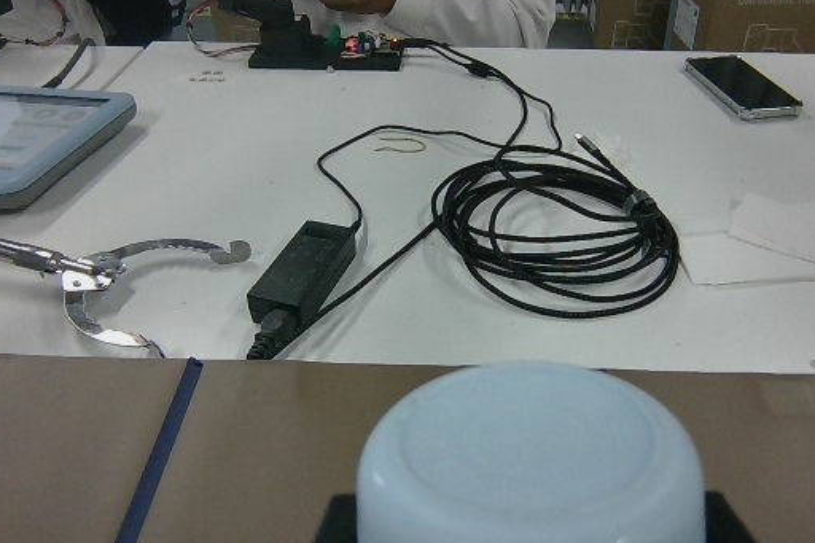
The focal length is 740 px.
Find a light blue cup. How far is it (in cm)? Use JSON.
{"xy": [532, 492], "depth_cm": 11.0}
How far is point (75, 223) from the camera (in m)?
0.683
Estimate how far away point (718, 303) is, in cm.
60.3
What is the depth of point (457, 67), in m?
0.975
